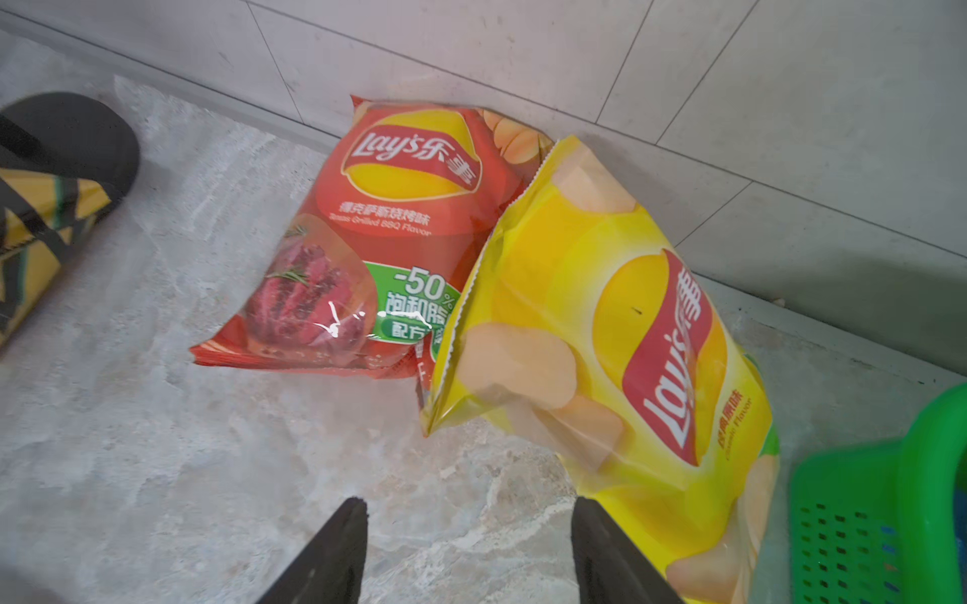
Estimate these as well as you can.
To place the basket near column 851, row 552 at the yellow chip bag near column 592, row 353, the robot would have to move it horizontally to the left in the image.
The way the yellow chip bag near column 592, row 353 must go, vertically in the frame, to land at the basket near column 851, row 552 is down.
